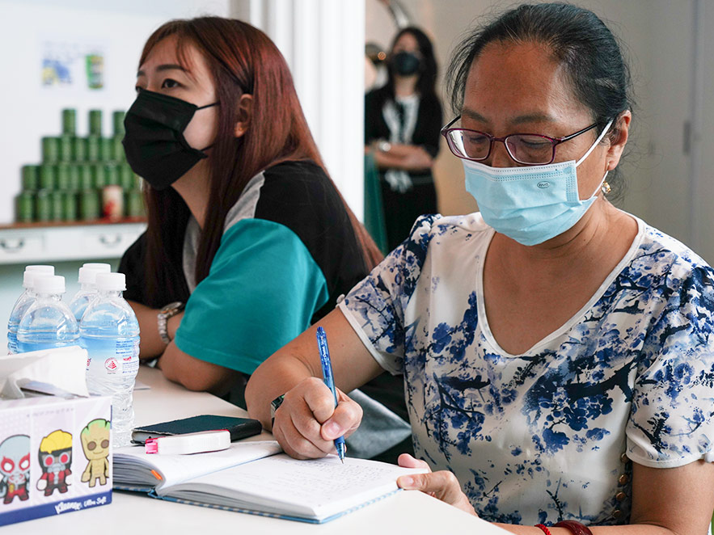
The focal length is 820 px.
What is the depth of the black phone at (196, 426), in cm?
110.4
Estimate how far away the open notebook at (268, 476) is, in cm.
89.7
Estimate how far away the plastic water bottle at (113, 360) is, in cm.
110.5
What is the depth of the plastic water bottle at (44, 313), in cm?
113.6
